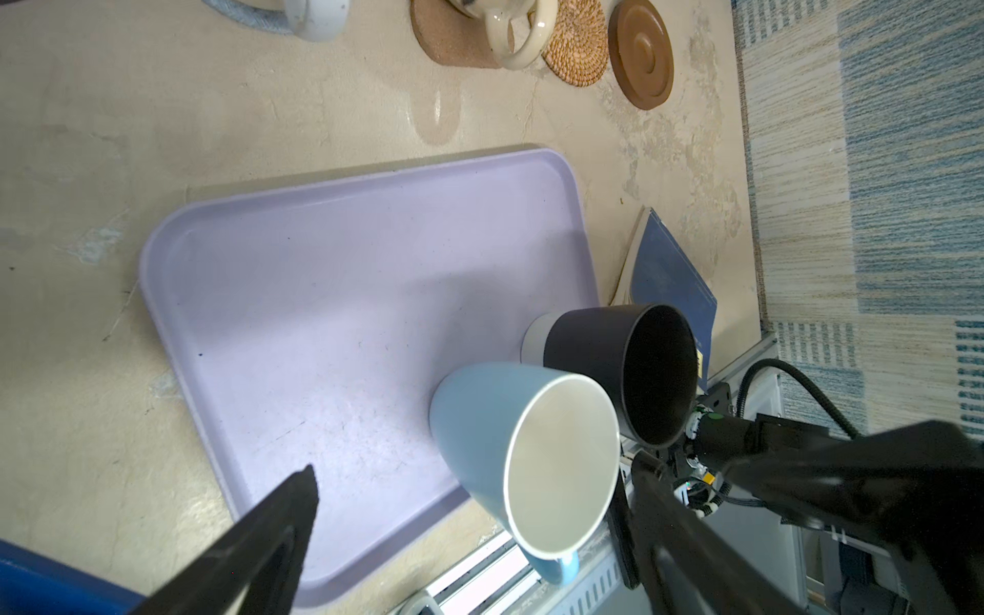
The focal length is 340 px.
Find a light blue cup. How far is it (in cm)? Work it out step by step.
Pixel: (517, 413)
Endpoints: (480, 503), (606, 394)
Span in the image = √((606 - 480)² + (503 - 394)²) = 167 px
Actual span ≈ 8.4 cm
Distance = focal length × actual span / span in the image = 340 × 8.4 / 167 = 17.1 cm
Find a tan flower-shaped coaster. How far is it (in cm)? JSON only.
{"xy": [575, 54], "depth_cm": 32.9}
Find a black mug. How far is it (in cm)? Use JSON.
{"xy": [637, 374], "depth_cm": 27.1}
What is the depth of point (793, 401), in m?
0.596
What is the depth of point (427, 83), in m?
0.251
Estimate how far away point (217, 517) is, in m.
0.183
